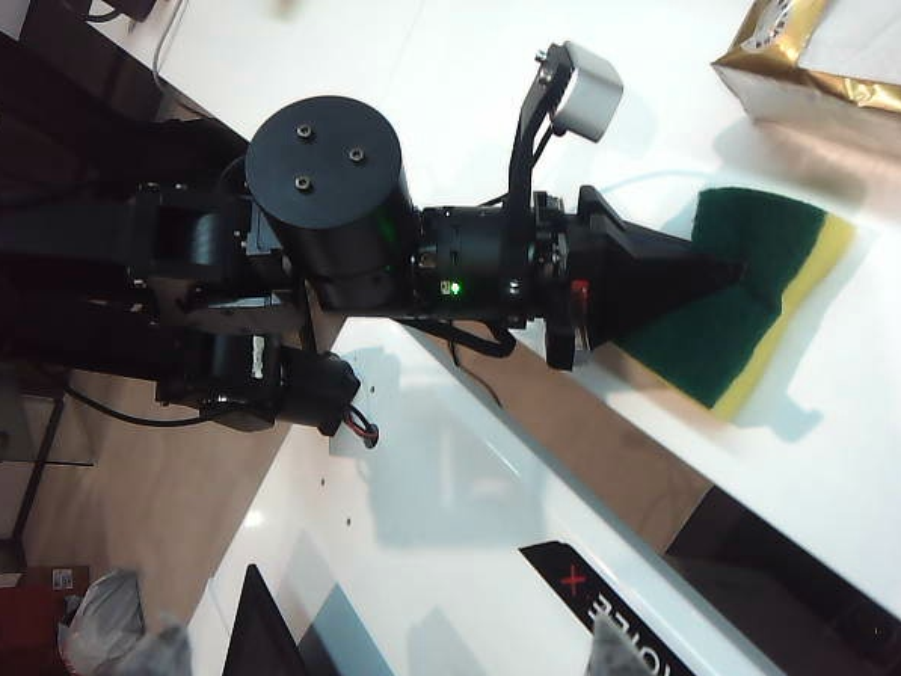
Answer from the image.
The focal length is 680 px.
### To get to the box at pixel [830, 68], what vertical direction in the photo does the sponge need to move in?
up

### Please indicate whether the sponge is to the right or left of the gripper jaws in the image.
right

### Which sideways direction, as seen in the image, moves the gripper toward the box at pixel [830, 68]?
right

### would the gripper's fingertips end up beyond the sponge after going 500 mm forward?
yes

